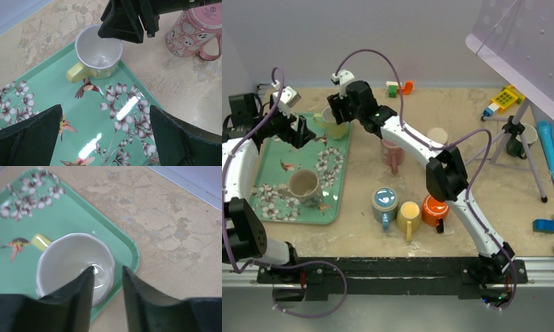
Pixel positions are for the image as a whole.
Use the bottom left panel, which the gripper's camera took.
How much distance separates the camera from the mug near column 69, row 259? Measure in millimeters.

approximately 172 mm

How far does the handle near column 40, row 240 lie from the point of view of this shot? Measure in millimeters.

approximately 278 mm

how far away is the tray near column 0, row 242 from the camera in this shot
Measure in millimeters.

approximately 289 mm

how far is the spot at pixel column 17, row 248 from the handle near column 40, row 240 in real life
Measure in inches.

approximately 2.0 in

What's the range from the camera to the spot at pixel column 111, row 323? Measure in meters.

approximately 0.246 m

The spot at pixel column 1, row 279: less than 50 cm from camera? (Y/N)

Y

